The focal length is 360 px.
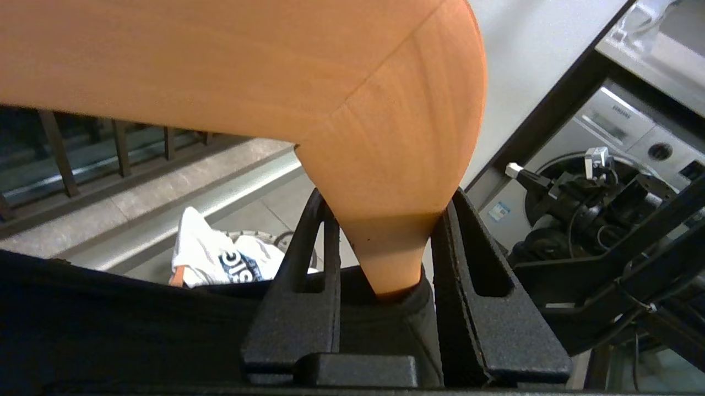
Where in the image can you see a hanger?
(352, 109)

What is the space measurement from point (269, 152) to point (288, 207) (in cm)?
30.7

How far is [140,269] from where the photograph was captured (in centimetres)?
115.6

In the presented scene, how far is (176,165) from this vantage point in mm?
1090

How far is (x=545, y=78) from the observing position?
1.262 meters

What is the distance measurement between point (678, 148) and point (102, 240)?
1.708m

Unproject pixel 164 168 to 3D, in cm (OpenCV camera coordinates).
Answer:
(-55.9, -9.9, 105.6)

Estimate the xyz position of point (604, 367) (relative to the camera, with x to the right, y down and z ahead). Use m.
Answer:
(1.017, 0.672, 1.450)

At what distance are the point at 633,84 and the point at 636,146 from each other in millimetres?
239

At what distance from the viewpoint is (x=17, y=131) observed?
0.723 meters

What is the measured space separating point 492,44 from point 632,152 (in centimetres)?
60.2

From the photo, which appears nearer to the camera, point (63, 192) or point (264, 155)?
point (63, 192)

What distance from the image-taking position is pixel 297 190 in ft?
5.286

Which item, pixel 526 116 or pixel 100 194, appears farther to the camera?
pixel 526 116

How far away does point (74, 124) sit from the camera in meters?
0.799

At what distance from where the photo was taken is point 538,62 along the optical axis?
4.075 feet

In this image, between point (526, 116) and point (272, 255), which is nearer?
point (272, 255)

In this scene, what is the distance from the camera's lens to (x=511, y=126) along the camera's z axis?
142.5cm
